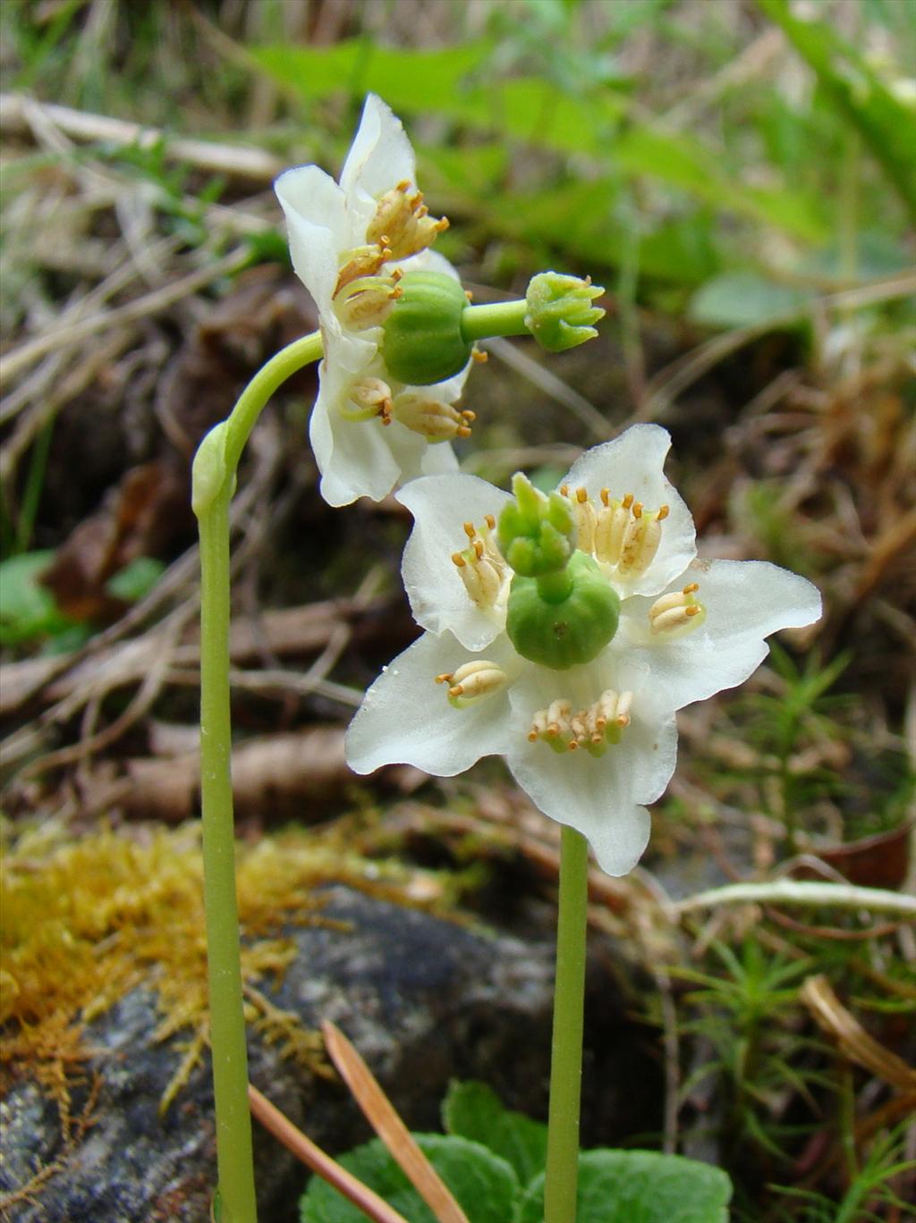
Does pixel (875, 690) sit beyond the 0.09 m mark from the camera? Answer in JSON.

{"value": true}

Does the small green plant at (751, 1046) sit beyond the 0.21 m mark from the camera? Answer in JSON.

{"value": false}

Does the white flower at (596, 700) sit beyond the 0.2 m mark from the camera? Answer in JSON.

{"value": false}

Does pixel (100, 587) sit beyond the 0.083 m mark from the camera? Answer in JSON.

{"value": true}

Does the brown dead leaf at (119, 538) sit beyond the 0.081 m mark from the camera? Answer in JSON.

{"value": true}

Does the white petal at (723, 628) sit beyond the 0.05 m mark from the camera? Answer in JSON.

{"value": true}

